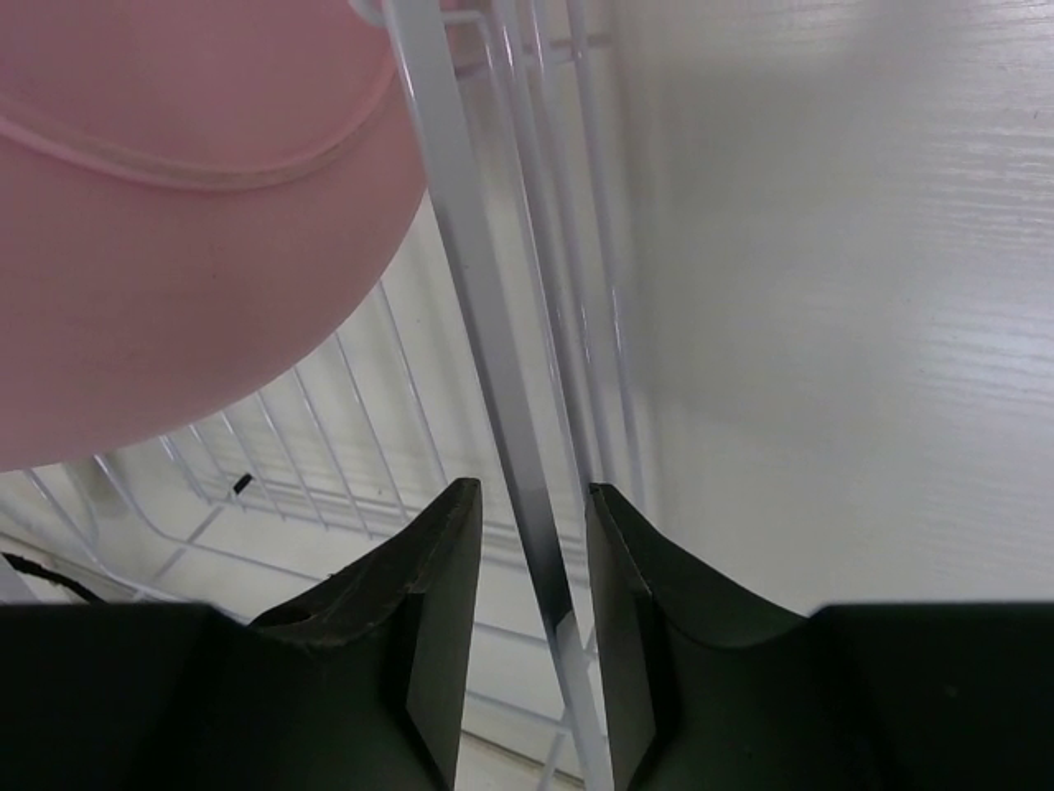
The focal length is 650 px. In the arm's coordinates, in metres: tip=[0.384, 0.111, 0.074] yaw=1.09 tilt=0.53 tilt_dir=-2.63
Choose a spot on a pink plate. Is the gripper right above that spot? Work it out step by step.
Pink plate: at (214, 180)
Where the gripper would land: (647, 336)
Gap right in the image ≈ -0.020 m
Gap up in the image ≈ 0.079 m
Image right, in the arm's axes = (cos(yaw), sin(yaw)) = (cos(1.09), sin(1.09)) = (0.462, 0.887)
Image up, in the arm's axes = (-sin(yaw), cos(yaw)) = (-0.887, 0.462)
Move = gap right × image right + gap up × image up = -0.020 × (0.462, 0.887) + 0.079 × (-0.887, 0.462) = (-0.079, 0.019) m
Goal = tip + move = (0.384, 0.111) + (-0.079, 0.019) = (0.305, 0.130) m
Length of the move = √((-0.079)² + 0.019²) = 0.081 m
Lined up (within 0.02 m)? 0.081 ≥ 0.02, so no
